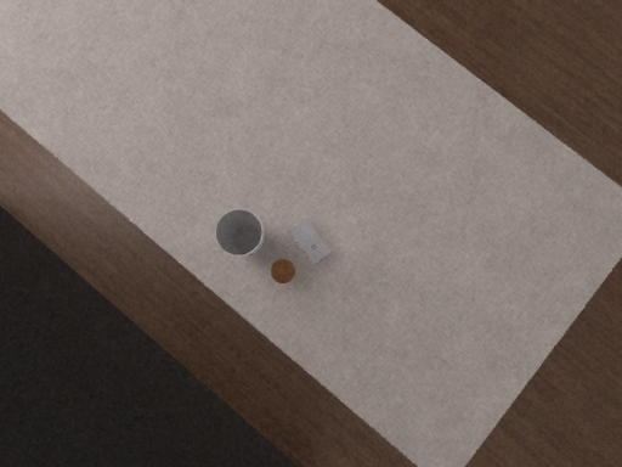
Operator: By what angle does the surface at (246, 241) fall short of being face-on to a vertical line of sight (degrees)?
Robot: 0°.
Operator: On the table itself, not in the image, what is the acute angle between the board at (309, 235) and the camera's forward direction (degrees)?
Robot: 36°.
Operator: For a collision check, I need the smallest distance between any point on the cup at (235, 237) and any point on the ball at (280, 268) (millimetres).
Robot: 32 mm.
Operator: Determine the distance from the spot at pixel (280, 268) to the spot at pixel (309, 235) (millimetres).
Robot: 78 mm.
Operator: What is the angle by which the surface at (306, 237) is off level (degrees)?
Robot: 1°.
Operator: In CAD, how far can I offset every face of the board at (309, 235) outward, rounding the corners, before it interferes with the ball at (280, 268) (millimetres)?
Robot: 28 mm.
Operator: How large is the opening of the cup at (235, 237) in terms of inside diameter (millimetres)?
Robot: 67 mm.
